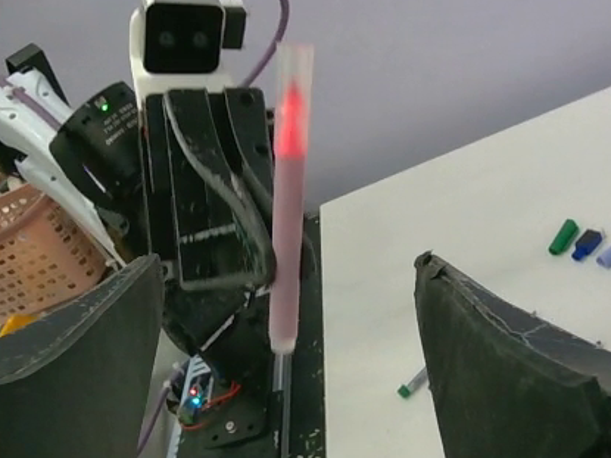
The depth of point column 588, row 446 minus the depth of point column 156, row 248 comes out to -0.221 m.
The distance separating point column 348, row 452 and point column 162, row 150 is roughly 0.335 m.
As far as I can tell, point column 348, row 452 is 0.502 m from the camera.
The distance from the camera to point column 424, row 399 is 0.505 m.
